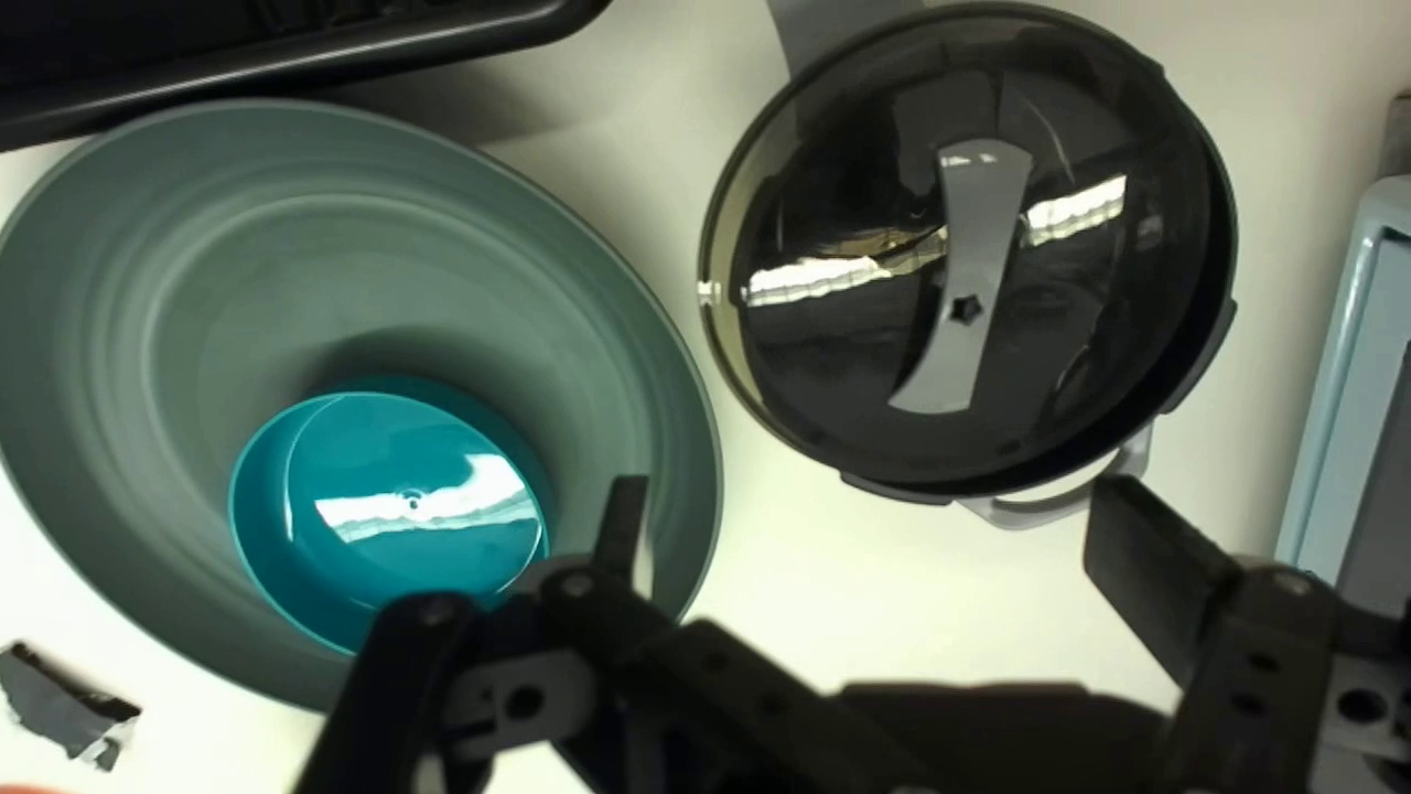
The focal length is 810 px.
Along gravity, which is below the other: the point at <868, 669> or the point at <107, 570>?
point at <868, 669>
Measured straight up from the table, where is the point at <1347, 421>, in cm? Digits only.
4.2
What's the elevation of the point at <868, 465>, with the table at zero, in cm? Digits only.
8.9
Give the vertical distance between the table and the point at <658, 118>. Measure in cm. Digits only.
0.0
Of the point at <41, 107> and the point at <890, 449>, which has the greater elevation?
point at <890, 449>
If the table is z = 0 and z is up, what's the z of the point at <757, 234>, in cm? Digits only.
8.7
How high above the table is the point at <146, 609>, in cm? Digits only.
3.1
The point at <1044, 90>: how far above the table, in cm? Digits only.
8.5
